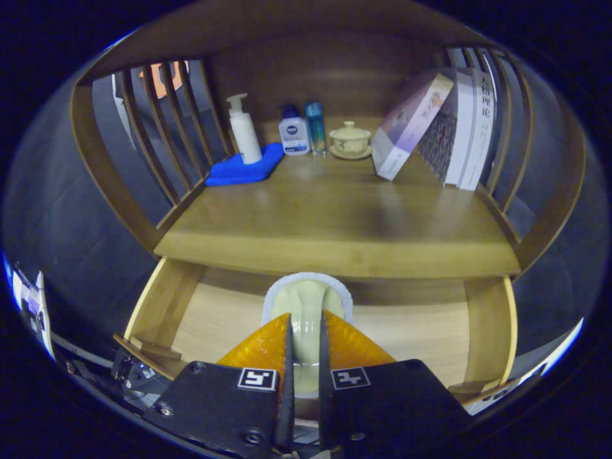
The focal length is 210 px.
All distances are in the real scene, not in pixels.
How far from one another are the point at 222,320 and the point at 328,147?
44.6cm

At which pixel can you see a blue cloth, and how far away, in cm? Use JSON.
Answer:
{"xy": [246, 167], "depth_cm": 37.7}

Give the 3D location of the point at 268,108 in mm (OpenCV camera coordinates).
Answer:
(-88, -319, 388)

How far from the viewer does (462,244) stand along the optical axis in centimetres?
19.4

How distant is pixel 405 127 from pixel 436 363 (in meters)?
0.392

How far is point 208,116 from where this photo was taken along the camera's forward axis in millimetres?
381

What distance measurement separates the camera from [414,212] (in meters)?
0.247

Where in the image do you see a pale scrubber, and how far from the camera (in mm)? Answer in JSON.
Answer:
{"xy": [305, 312], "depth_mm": 129}

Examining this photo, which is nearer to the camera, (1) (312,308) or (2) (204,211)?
(1) (312,308)

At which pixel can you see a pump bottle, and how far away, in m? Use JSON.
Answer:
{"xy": [244, 128], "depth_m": 0.365}

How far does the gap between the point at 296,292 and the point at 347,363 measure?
8.1cm

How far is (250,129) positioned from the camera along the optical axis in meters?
0.373

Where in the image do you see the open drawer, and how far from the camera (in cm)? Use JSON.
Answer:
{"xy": [162, 306], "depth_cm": 24.7}

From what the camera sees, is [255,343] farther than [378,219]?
No

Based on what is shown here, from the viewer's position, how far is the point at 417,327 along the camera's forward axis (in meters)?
0.233

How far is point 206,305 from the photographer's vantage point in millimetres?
305

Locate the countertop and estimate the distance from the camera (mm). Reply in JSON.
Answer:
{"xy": [341, 223], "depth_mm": 252}

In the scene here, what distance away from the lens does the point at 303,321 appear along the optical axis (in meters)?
0.122

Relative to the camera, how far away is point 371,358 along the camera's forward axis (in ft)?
0.239

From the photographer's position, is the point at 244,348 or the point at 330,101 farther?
the point at 330,101

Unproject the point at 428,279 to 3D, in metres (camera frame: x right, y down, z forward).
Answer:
(0.125, 0.058, 0.177)

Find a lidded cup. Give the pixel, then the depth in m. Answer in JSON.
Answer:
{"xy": [349, 138], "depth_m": 0.339}

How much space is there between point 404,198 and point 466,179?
0.455 ft
